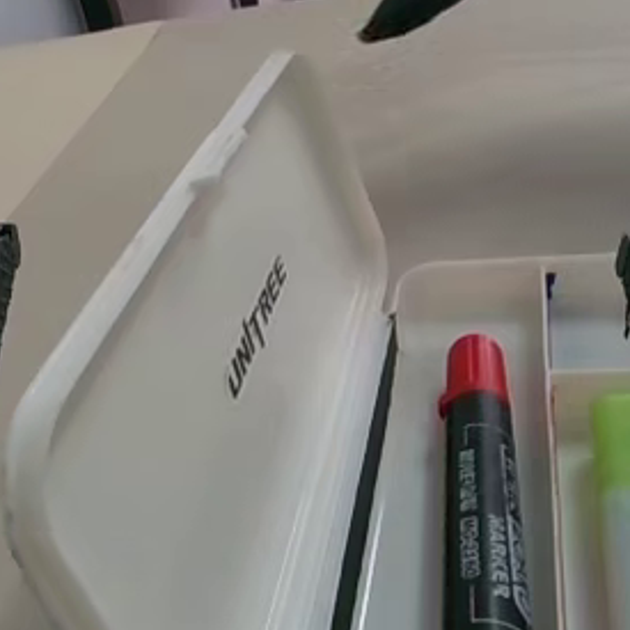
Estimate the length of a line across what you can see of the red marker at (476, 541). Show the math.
Physical size: about 1.7 cm
Edges: (446, 542), (524, 541)
Apparent size = sqrt((524 - 446)^2 + (542 - 541)^2) = 78 px
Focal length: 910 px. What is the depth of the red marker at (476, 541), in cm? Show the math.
Distance from the camera = focal length * physical size / apparent size = 910 * 1.7 / 78 = 19.8 cm
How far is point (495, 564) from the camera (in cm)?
19.7
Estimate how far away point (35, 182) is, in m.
0.50
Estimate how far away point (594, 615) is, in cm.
19.1
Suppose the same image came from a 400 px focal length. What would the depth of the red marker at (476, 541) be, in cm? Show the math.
Distance from the camera = focal length * physical size / apparent size = 400 * 1.7 / 78 = 8.7 cm
